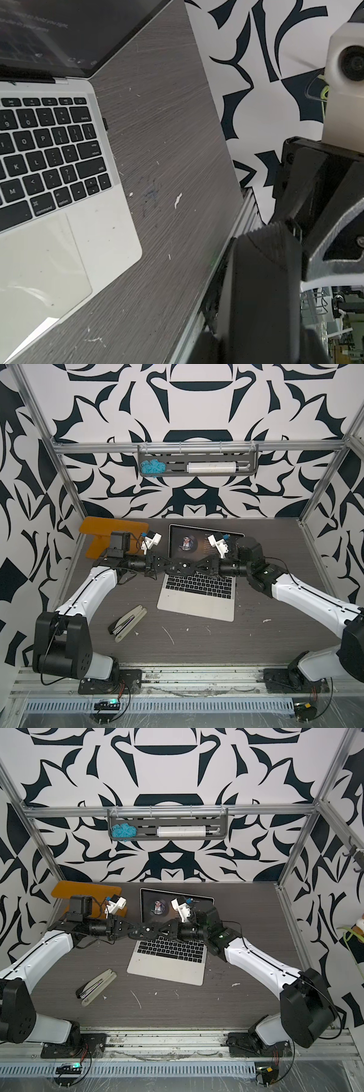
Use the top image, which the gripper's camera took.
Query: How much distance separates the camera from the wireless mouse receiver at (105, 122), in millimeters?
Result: Maybe 404 mm.
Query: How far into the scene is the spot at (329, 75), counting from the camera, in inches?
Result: Somewhere near 6.0 in.
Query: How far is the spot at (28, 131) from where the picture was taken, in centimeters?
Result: Maybe 31.9 cm.
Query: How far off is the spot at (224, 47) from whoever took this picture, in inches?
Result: The depth is 29.7 in.
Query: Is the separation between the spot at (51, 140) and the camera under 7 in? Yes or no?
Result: No
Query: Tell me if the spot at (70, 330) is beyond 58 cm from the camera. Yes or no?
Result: No
